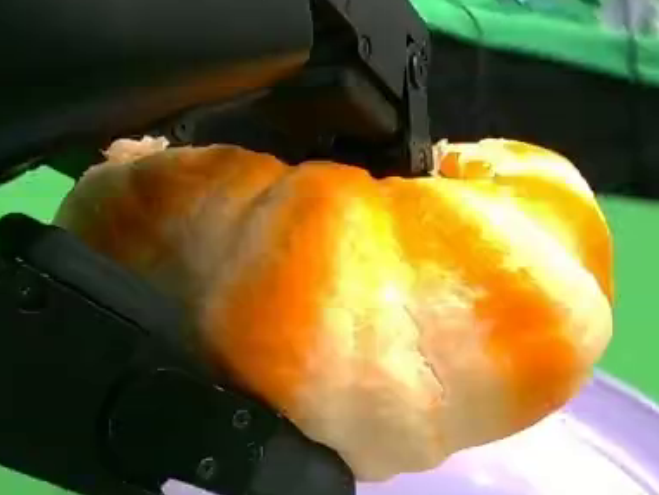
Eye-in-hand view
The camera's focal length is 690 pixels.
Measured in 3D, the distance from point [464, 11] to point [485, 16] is 2.4 cm.
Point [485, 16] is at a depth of 77.2 cm.
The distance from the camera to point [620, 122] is 81.2 cm.
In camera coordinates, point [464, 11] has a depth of 77.1 cm.
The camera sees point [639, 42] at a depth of 77.8 cm.
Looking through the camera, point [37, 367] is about 8.2 cm away.
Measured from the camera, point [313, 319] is 10.3 cm away.
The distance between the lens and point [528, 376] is 11.2 cm.
